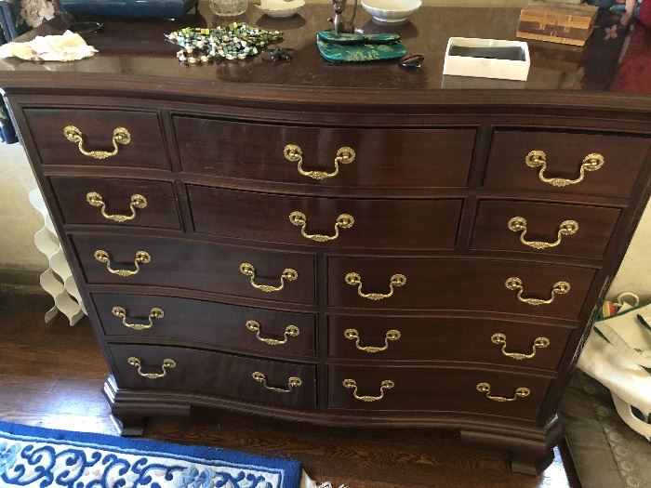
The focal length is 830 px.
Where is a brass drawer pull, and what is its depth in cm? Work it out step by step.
Position in the image: (562, 181)
Edge pixels: (526, 164), (601, 166)
Size in pixels = sqrt((601 - 526)**2 + (166 - 164)**2) = 75 px
Actual size ~ 11.1 cm
Distance = focal length * actual size / size in pixels = 830 * 11.1 / 75 = 122.8 cm
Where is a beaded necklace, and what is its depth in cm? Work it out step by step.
Position in the image: (221, 42)
Edge pixels: (168, 40), (282, 37)
Size in pixels = sqrt((282 - 168)**2 + (40 - 37)**2) = 114 px
Actual size ~ 18.3 cm
Distance = focal length * actual size / size in pixels = 830 * 18.3 / 114 = 133.2 cm
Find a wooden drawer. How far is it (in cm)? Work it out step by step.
Position in the image: (322, 152)
Edge pixels: (179, 147), (470, 161)
Size in pixels = sqrt((470 - 179)**2 + (161 - 147)**2) = 291 px
Actual size ~ 44.4 cm
Distance = focal length * actual size / size in pixels = 830 * 44.4 / 291 = 126.6 cm
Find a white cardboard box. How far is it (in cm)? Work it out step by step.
Position in the image: (486, 62)
Edge pixels: (445, 57), (529, 63)
Size in pixels = sqrt((529 - 445)**2 + (63 - 57)**2) = 84 px
Actual size ~ 12.3 cm
Distance = focal length * actual size / size in pixels = 830 * 12.3 / 84 = 121.5 cm
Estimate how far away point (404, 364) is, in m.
1.54
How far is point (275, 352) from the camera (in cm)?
156.0
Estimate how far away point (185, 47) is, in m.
1.32
